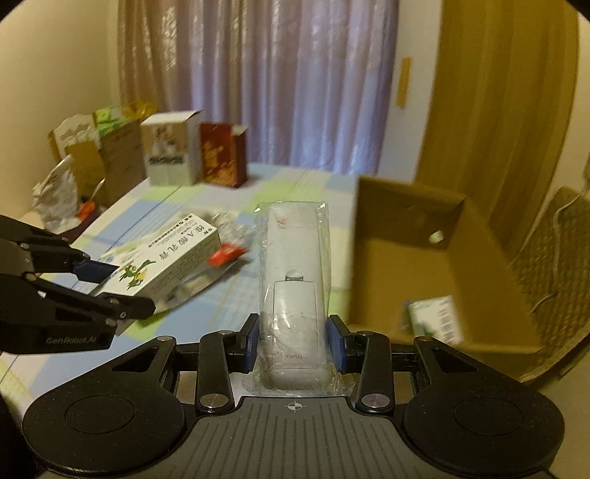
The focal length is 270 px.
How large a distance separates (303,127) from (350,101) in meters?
0.318

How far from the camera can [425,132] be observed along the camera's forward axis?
0.633 m

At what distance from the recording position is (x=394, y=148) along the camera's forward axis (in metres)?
1.038

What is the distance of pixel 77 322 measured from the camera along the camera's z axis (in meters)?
0.107

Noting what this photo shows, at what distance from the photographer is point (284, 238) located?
0.585 ft

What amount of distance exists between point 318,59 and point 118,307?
1529 millimetres

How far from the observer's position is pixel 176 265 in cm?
20.1

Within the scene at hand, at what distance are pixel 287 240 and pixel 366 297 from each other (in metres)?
0.258

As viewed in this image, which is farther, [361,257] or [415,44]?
[415,44]

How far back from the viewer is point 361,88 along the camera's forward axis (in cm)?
124.2

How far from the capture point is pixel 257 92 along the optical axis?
1.361m

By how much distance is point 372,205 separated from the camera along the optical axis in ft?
1.550

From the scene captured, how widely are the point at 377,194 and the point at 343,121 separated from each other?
44.67 inches

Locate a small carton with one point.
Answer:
(435, 318)

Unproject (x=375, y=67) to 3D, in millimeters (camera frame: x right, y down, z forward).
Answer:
(426, -978, 1149)

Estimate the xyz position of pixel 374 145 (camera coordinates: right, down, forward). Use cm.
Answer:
(45.7, -62.3, 142.9)

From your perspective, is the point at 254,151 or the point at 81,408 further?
the point at 254,151

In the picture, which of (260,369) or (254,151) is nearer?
(260,369)
